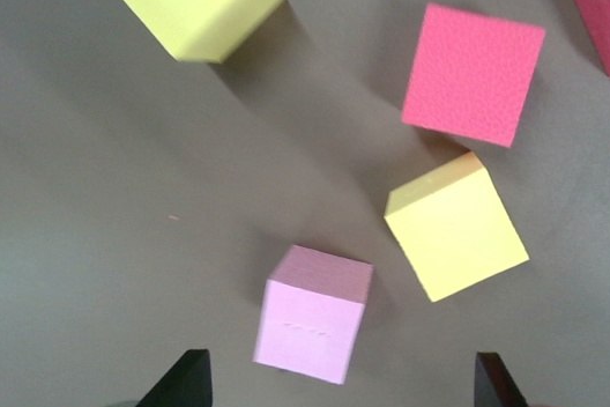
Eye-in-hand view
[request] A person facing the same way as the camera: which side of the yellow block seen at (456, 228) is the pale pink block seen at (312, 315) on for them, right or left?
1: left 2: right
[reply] 1
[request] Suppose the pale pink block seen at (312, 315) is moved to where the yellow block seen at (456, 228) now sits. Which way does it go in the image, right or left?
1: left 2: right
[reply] 2
